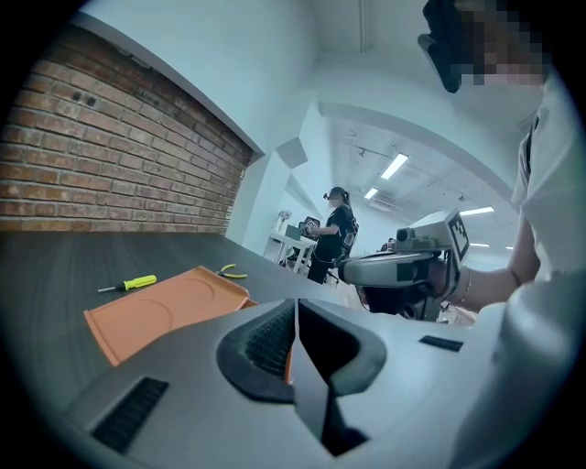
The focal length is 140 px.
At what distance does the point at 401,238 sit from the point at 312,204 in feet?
10.22

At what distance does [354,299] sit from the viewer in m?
2.40

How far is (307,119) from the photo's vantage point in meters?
0.97

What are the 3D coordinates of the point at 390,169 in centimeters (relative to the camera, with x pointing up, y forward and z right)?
(149.2, 266.3, 224.4)

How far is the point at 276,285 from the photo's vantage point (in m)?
0.49

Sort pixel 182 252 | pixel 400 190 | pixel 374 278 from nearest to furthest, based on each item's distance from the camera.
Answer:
pixel 374 278
pixel 182 252
pixel 400 190

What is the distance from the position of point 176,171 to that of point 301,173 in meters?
1.61

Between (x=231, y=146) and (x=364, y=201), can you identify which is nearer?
(x=231, y=146)

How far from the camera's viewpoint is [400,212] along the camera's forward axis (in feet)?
13.36

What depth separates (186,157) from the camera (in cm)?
59.0

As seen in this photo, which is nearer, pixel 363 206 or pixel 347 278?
pixel 347 278

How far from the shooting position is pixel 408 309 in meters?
0.13

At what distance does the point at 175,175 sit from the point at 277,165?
0.81 m

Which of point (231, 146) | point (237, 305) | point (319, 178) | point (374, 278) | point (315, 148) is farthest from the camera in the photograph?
point (319, 178)

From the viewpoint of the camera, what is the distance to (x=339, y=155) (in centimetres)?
339.9

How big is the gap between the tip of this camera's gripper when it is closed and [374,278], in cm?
7.5

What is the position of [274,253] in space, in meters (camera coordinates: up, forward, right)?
(-0.345, 2.310, -0.334)

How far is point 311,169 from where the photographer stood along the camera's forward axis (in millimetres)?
2280

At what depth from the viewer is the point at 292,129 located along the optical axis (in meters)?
0.95

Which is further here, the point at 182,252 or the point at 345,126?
the point at 345,126

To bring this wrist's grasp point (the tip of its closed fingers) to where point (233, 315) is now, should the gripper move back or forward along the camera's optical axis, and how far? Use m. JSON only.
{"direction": "back", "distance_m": 0.036}

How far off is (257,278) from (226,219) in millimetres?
771

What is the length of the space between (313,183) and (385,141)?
1.79m

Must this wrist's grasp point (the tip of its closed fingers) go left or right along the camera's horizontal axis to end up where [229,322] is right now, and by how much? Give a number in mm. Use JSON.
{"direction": "left", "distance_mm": 44}

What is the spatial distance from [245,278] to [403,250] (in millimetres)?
463

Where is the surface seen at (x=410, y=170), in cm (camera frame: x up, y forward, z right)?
(156.8, 269.1, 293.5)

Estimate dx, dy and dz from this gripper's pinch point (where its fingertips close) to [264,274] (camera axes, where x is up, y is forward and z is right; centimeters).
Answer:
(-11.6, 43.5, -13.0)
